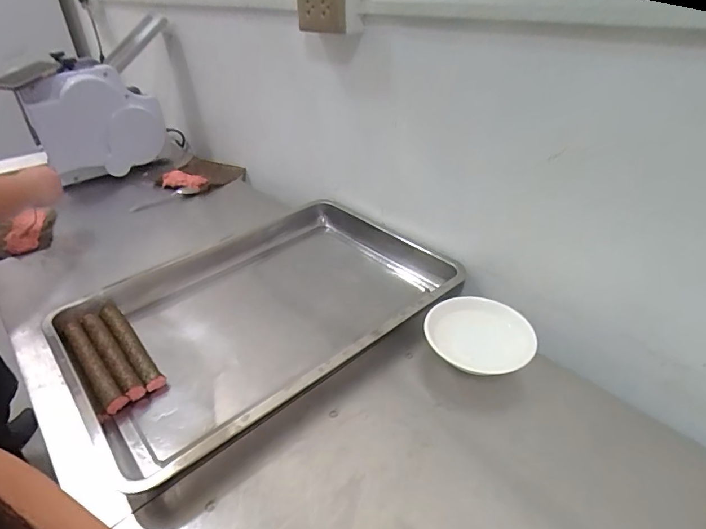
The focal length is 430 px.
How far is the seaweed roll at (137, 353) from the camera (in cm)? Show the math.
Edge pixels: (106, 304), (159, 389)
Physical size ≈ 15.6 cm
Size in pixels = √((159 − 106)² + (389 − 304)²) = 100 px
Depth = focal length × physical size ÷ size in pixels = 430 × 15.6 ÷ 100 = 67.1 cm
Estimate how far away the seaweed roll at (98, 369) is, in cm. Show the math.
Edge pixels: (64, 325), (119, 410)
Physical size ≈ 14.8 cm
Size in pixels = √((119 − 64)² + (410 − 325)²) = 101 px
Depth = focal length × physical size ÷ size in pixels = 430 × 14.8 ÷ 101 = 63.0 cm
